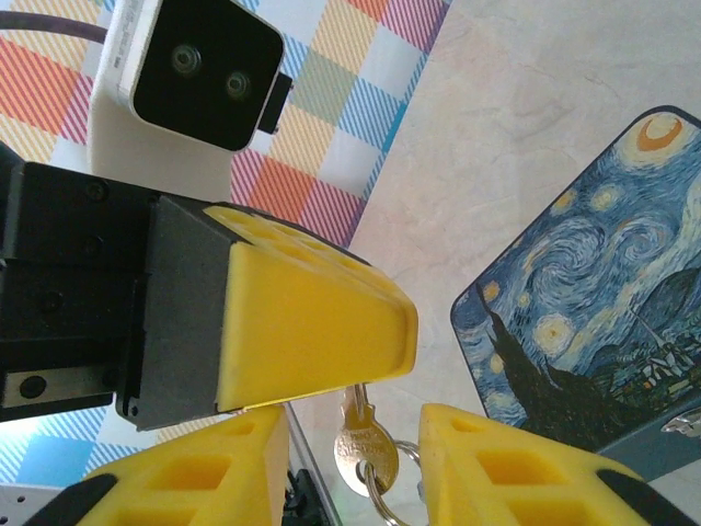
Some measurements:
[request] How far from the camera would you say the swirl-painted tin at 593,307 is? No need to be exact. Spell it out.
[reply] twenty-one centimetres
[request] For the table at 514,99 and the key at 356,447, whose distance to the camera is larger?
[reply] the table
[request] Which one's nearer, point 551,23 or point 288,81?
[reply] point 288,81
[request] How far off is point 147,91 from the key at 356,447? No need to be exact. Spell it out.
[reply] eleven centimetres
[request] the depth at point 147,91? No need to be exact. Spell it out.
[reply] twelve centimetres
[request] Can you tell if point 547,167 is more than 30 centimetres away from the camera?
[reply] yep
